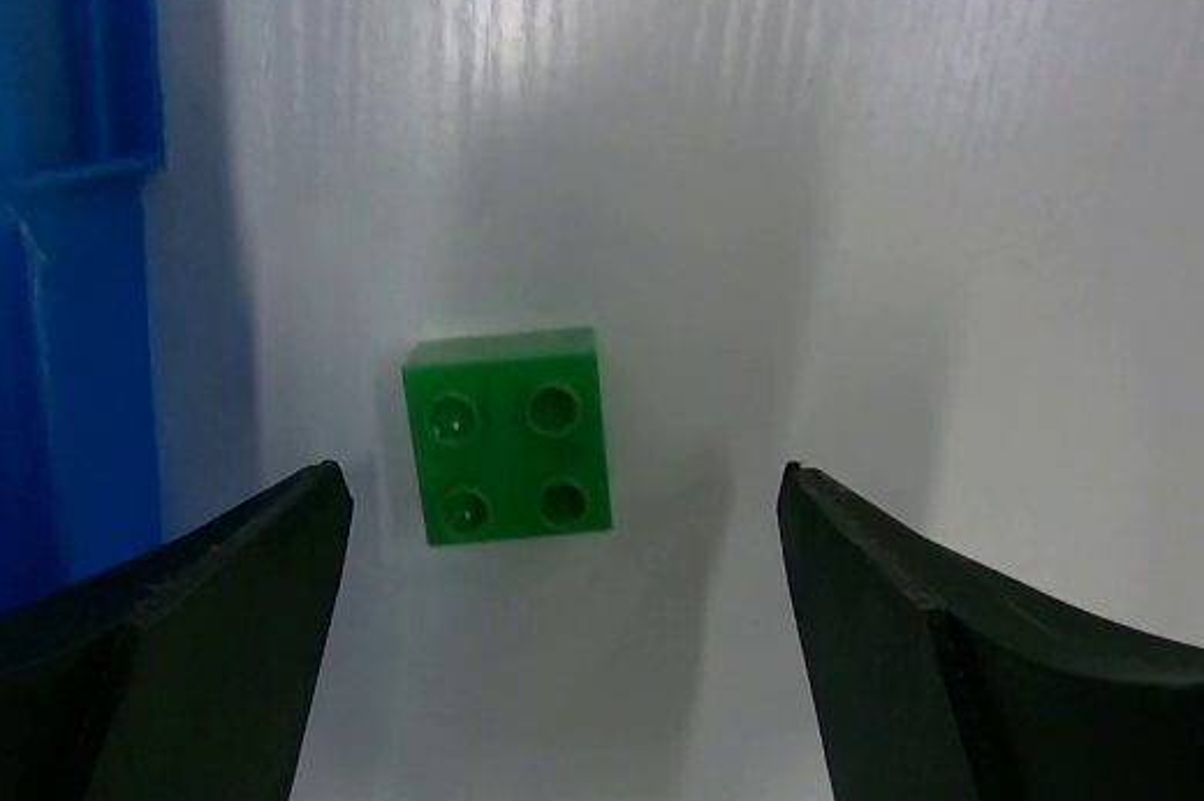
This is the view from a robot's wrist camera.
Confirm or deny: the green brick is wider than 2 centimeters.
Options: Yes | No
Yes
